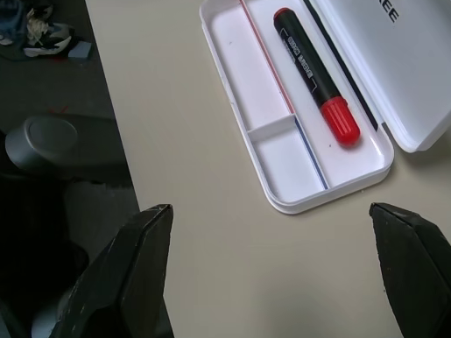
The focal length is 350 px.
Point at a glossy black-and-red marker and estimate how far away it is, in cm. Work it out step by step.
Pixel: (333, 105)
Edge pixels: (306, 83), (326, 71)
Size in pixels = √((326 - 306)² + (83 - 71)²) = 23 px
Physical size ≈ 1.6 cm
Distance = focal length · physical size / size in pixels = 350 · 1.6 / 23 = 24.3 cm
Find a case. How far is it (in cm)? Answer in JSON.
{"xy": [409, 52], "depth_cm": 19.2}
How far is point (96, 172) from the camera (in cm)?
47.4
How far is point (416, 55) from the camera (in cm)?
18.7
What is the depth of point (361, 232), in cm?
21.9
